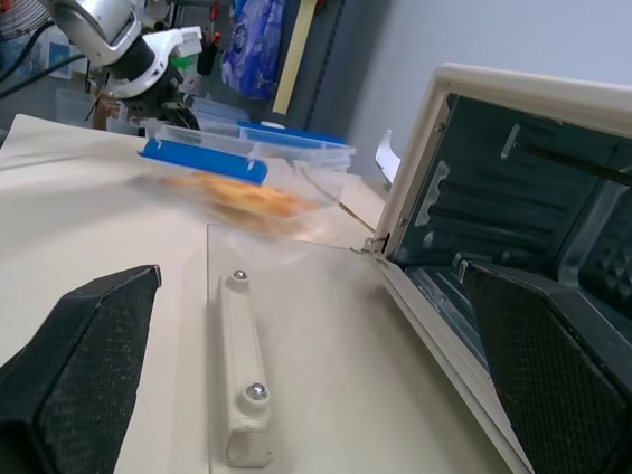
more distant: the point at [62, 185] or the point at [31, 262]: the point at [62, 185]
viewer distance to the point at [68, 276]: 282 mm
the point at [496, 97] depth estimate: 278 mm
